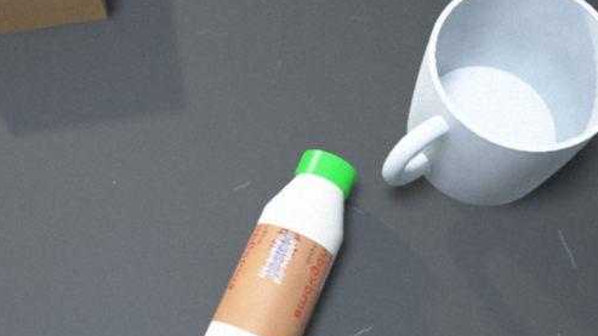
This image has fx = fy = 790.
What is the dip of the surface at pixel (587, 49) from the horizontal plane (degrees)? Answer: 89°
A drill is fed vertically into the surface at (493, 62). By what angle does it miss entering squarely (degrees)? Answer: 84°
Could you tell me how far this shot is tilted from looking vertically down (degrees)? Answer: 21°
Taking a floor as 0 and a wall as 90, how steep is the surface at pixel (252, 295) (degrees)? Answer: 18°
